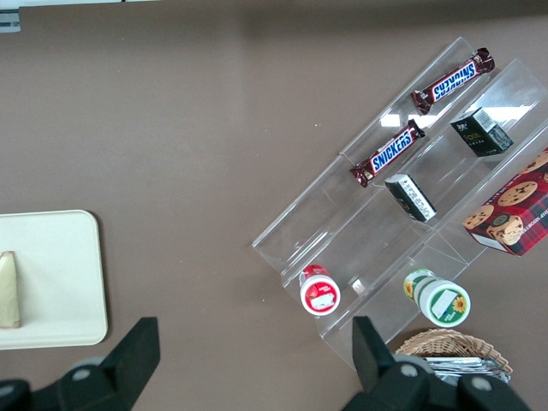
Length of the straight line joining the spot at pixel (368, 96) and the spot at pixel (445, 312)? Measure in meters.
0.380m

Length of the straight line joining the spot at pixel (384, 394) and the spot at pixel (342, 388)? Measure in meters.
0.636m

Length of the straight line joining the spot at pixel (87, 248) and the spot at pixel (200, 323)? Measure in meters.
0.241m

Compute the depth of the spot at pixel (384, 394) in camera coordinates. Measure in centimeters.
9.0cm

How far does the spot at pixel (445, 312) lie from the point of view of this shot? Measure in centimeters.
38.7cm

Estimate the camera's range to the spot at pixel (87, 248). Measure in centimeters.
60.6cm

